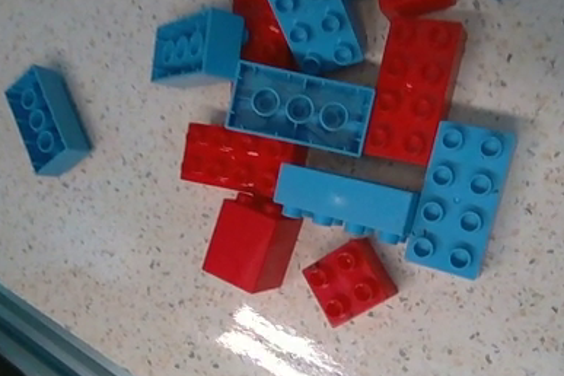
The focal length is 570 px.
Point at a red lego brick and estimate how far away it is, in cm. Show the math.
Pixel: (349, 282)
Edge pixels: (316, 300), (380, 263)
Size in pixels = sqrt((380 - 316)^2 + (300 - 263)^2) = 74 px
Real size: about 3.5 cm
Distance = focal length * real size / size in pixels = 570 * 3.5 / 74 = 27.0 cm
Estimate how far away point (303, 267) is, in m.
0.30
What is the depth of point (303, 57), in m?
0.27
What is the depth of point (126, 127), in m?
0.35
